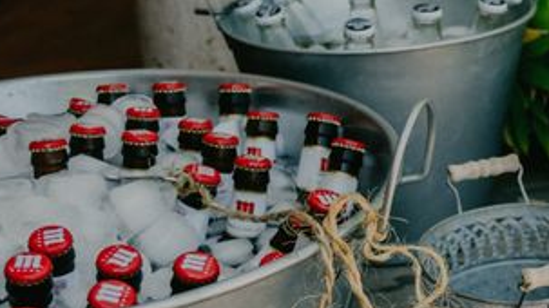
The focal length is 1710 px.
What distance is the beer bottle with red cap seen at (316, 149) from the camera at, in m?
1.29 meters
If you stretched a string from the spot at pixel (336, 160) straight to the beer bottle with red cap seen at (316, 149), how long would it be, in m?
0.04 meters
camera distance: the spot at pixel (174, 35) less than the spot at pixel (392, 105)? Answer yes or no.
No
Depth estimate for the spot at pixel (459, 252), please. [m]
1.29 meters
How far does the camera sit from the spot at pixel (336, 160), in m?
1.26 meters
